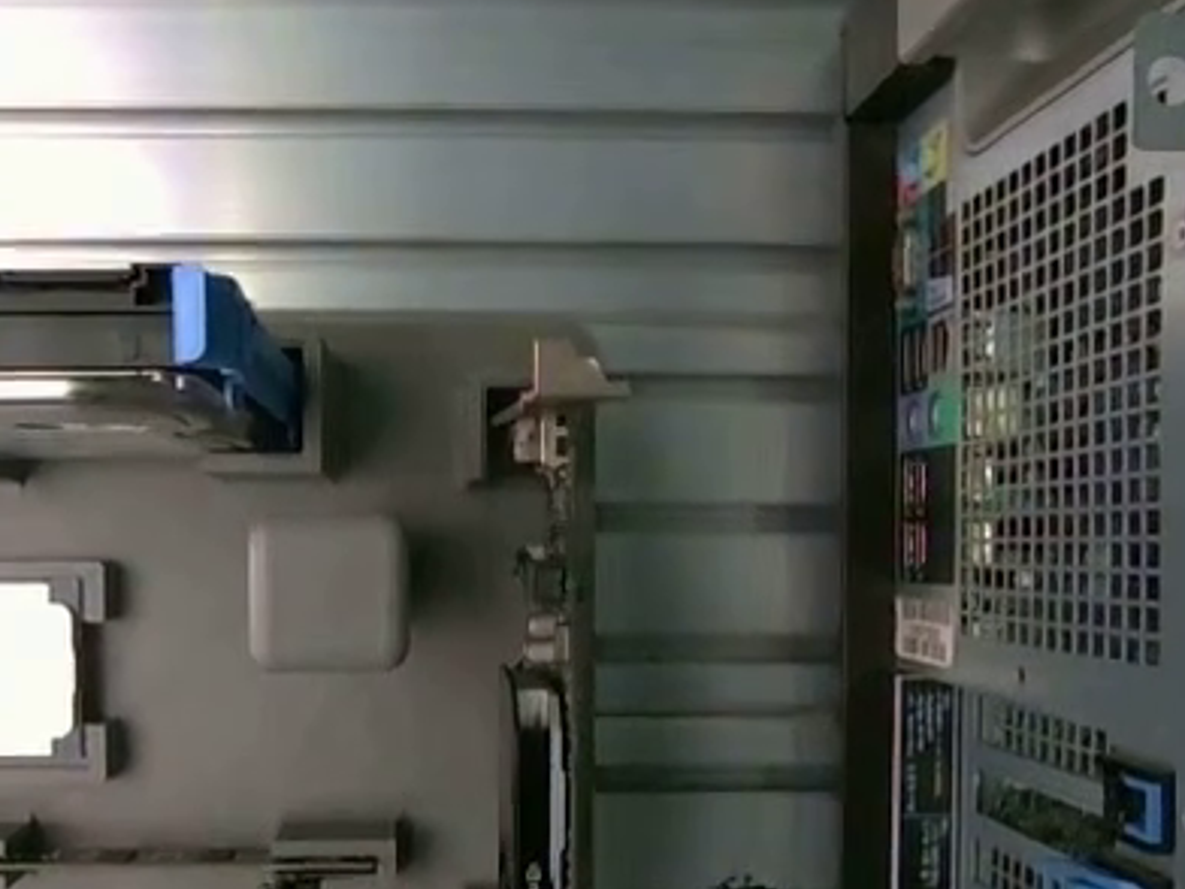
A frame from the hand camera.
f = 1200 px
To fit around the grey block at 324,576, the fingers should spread 2.9 cm.
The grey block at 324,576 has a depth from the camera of 21.7 cm.
